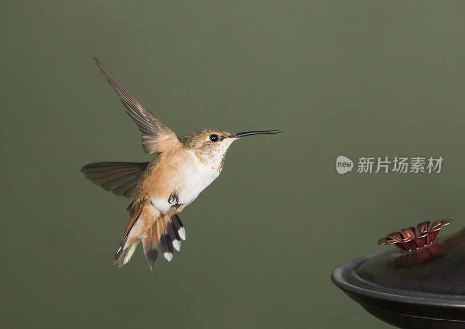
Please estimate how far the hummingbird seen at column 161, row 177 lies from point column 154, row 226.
Around 0.7 inches, point to point.
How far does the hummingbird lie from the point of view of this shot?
Depth: 10.0 inches.
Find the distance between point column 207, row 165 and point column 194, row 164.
Roughly 0.2 inches.
